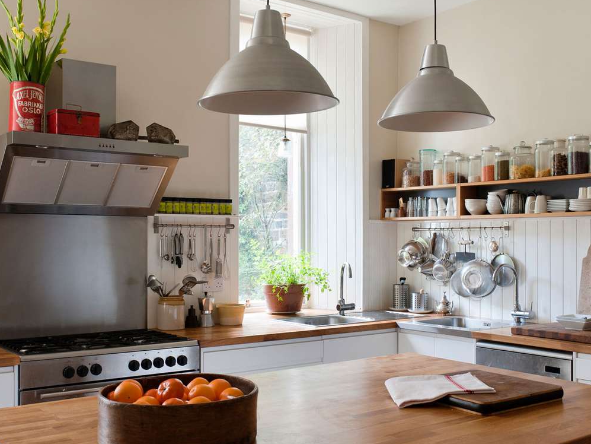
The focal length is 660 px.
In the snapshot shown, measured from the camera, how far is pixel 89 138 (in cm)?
337

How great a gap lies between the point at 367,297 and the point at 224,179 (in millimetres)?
1497

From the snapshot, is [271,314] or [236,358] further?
[271,314]

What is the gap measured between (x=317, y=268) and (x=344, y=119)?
3.89 ft

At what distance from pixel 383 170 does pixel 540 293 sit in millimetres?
1580

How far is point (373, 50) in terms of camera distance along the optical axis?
5.26 meters

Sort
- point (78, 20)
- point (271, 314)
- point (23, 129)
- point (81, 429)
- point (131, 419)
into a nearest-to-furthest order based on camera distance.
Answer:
point (131, 419)
point (81, 429)
point (23, 129)
point (78, 20)
point (271, 314)

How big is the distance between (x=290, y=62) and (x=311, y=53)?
11.7 ft

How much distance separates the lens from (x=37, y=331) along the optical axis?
3689 mm

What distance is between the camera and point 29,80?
3400mm

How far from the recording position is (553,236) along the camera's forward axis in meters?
4.20

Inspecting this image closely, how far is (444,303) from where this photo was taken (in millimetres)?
4815

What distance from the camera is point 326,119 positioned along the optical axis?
535cm

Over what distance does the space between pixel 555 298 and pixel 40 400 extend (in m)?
3.08

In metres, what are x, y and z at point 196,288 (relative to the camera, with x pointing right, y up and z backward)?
(-0.64, -0.43, -4.29)

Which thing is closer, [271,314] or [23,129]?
[23,129]

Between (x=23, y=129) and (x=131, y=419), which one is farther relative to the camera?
(x=23, y=129)

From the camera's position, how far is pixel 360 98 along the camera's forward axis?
202 inches

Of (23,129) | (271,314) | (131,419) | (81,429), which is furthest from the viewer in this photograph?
(271,314)

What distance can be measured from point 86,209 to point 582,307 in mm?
2993

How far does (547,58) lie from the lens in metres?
4.36

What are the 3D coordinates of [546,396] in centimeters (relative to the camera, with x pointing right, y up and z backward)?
(82, -57, -214)

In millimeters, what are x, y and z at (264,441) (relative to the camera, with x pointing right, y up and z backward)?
(-80, -571, -1715)
